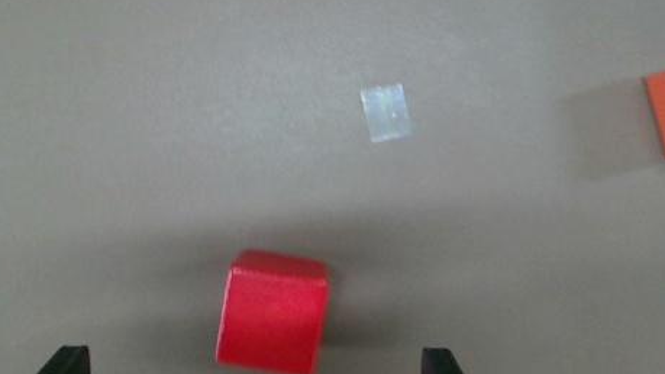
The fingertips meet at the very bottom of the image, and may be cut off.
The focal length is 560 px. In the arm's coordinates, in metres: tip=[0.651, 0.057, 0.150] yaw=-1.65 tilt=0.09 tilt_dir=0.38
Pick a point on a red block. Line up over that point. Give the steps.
Red block: pixel (274, 309)
Going straight down, the gripper lands at: (281, 272)
Gap right in the picture ≈ -0.004 m
Gap up in the picture ≈ -0.017 m
Picture right, in the arm's axes = (cos(yaw), sin(yaw)) = (cos(-1.65), sin(-1.65)) = (-0.079, -0.997)
Picture up, in the arm's axes = (-sin(yaw), cos(yaw)) = (0.997, -0.079)
Move = gap right * picture right + gap up * picture up = -0.004 * (-0.079, -0.997) + (-0.017) * (0.997, -0.079) = (-0.017, 0.005) m
Goal = tip + move = (0.651, 0.057) + (-0.017, 0.005) = (0.634, 0.062) m
Length of the move = sqrt((-0.017)^2 + 0.005^2) = 0.018 m
Lined up to begin with (within 0.02 m)? 0.018 < 0.02, so yes
